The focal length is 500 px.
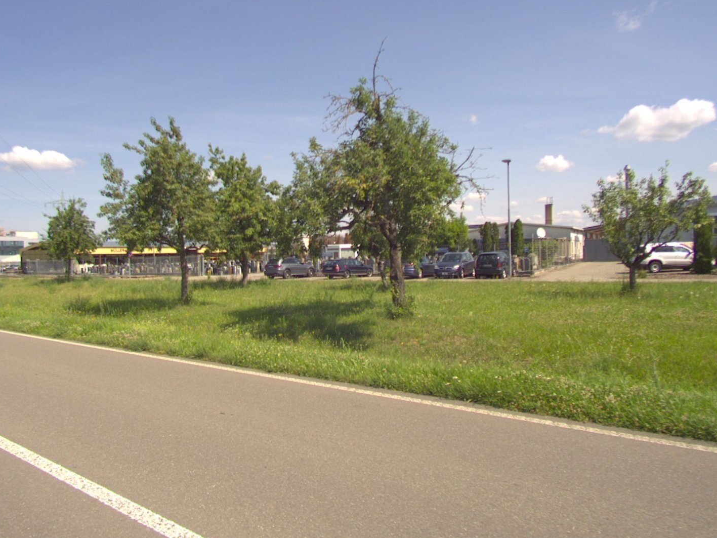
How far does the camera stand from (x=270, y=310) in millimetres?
14184

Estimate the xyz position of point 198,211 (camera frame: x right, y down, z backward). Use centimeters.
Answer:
(-482, -169, -1473)

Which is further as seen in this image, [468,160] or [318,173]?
[318,173]

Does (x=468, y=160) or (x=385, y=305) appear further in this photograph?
(x=385, y=305)

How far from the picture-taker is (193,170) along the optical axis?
594 inches

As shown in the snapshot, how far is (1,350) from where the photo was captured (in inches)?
366

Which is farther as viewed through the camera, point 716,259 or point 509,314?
point 716,259

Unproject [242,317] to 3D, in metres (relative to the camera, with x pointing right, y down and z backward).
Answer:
(-3.15, 1.27, -13.41)

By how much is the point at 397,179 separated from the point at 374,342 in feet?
10.4

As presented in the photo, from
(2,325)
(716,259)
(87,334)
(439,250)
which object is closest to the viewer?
(87,334)

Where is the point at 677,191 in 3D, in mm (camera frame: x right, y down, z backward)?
(8266, -1982, -14240)

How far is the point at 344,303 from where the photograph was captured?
15.8 m

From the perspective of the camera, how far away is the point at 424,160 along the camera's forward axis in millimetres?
10560

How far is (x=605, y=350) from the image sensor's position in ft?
27.9

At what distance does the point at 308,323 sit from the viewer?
12000mm

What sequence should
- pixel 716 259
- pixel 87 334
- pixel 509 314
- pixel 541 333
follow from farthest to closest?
pixel 716 259
pixel 509 314
pixel 87 334
pixel 541 333

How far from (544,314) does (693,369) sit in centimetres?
432

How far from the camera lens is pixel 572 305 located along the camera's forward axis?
12.8m

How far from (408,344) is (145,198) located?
9409 millimetres

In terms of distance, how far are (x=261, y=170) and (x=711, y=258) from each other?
2381 cm

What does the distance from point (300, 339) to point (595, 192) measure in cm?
1047

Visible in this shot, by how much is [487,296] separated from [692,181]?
5.99m

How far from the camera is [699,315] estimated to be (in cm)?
1087
